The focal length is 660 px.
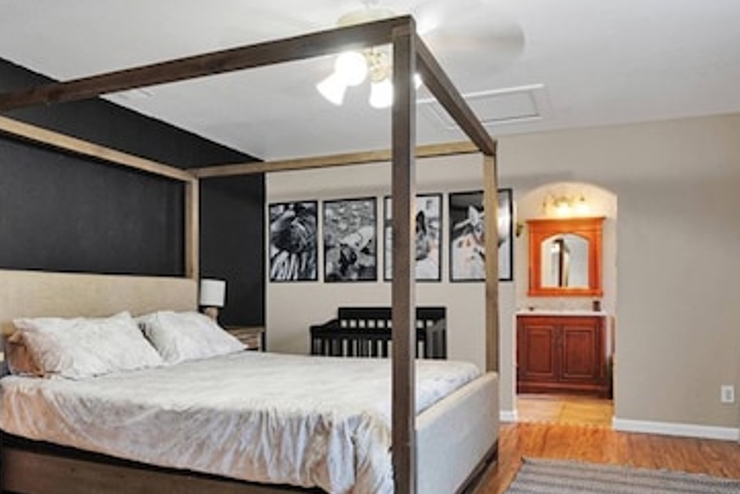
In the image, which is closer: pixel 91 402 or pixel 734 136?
pixel 91 402

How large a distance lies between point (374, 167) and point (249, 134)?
4.23 ft

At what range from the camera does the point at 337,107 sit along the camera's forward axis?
4.66 m

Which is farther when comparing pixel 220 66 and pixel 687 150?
pixel 687 150

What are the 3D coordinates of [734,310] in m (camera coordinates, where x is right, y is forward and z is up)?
(2.69, 5.17, -0.49)

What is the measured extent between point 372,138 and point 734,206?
2.81 meters

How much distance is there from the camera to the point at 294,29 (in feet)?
10.8

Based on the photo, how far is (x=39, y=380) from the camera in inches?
120

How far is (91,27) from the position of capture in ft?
10.6

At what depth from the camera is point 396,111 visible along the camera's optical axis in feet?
7.84

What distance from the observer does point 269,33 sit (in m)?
3.35

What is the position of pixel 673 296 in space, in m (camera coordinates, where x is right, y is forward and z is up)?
(2.31, 5.31, -0.39)

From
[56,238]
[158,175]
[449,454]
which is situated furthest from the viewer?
[158,175]

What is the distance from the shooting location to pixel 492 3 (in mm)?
3079

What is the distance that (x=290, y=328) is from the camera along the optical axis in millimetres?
6381

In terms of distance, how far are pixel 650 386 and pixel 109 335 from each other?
13.4ft

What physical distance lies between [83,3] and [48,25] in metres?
0.37

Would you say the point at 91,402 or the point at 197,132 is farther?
the point at 197,132

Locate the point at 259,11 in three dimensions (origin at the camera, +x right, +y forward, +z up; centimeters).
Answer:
(-53, 307, 110)

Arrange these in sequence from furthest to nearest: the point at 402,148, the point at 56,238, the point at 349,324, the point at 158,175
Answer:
the point at 349,324 → the point at 158,175 → the point at 56,238 → the point at 402,148

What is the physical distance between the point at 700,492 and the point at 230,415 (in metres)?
2.64

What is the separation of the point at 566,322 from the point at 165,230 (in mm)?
4377

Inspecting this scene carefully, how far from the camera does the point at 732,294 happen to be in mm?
5173
